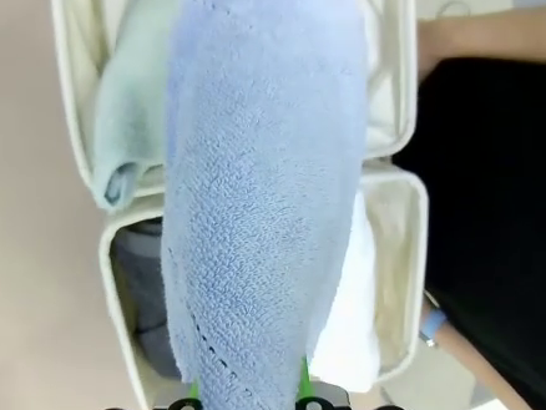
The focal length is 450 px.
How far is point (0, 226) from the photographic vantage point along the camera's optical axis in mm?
427

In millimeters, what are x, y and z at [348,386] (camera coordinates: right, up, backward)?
(77, -181, -426)

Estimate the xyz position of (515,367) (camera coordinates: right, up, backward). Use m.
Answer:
(0.278, -0.181, -0.444)

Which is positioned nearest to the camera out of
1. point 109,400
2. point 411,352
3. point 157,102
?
point 157,102

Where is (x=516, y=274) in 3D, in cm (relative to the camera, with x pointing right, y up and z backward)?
(24.8, -6.8, -41.3)

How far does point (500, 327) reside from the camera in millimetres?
449

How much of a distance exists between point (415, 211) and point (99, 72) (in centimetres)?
29.9

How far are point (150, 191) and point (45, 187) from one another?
17.3 cm

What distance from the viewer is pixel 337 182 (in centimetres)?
13.6

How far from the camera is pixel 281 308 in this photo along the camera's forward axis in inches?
4.54

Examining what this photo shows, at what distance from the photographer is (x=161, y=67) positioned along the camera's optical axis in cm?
30.2

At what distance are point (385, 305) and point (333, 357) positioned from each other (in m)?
0.101

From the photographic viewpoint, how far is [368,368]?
42.7 cm

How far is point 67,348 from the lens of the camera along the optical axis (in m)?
0.490

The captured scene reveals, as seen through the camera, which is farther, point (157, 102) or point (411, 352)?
point (411, 352)

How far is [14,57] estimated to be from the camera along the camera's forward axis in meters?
0.381

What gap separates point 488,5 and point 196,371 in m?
1.746

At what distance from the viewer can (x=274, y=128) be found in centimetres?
12.7

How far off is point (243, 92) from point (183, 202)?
36mm

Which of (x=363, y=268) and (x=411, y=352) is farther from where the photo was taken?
(x=411, y=352)

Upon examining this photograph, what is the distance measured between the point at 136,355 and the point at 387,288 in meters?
0.269

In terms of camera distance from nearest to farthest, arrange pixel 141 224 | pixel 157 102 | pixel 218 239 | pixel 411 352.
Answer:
pixel 218 239 → pixel 157 102 → pixel 141 224 → pixel 411 352

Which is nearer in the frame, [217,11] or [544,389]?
[217,11]
